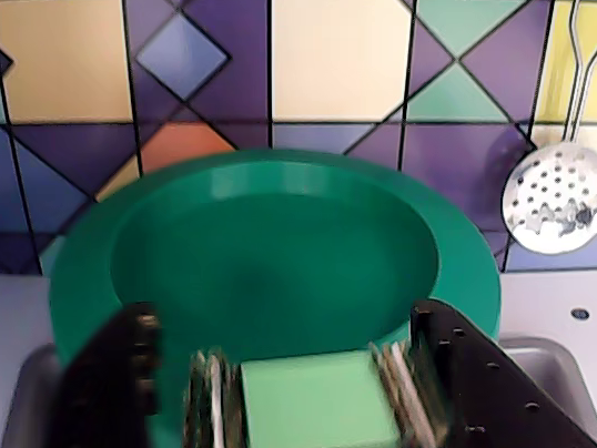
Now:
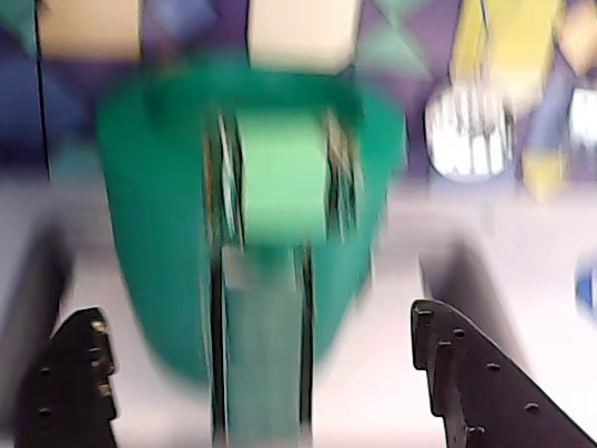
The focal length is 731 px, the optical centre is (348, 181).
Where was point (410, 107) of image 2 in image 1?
[480, 165]
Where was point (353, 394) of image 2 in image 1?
out of view
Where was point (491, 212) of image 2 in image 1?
[582, 284]
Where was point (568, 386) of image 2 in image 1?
out of view
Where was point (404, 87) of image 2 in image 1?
[473, 142]
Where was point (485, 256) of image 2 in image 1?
[582, 350]
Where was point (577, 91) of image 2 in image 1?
out of view
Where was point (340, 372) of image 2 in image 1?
out of view
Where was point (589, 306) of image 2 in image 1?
out of view
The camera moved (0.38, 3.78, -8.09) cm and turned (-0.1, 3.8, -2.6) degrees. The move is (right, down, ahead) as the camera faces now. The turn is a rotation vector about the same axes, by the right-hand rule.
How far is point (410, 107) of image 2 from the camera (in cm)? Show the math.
Same point in image 1: (480, 165)
Lens distortion: small
With the camera's turn undone = (480, 165) rotated by (0.1, -3.8, 2.6) degrees = (431, 169)
Shift in y = 169 - 107 = 62 px
Pixels from centre = 169 - 181 = -12 px
Depth = (focal length * move down - pixels from centre * move ahead) / shift = (731 * 3.78 - (-12) * (-8.09)) / 62 = (2763.18 - 97.08) / 62 = 2666.1 / 62 = 43.0 cm
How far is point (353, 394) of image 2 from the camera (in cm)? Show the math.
Same point in image 1: out of view, so can't triangulate
Depth by eye ≈ 31.4 cm
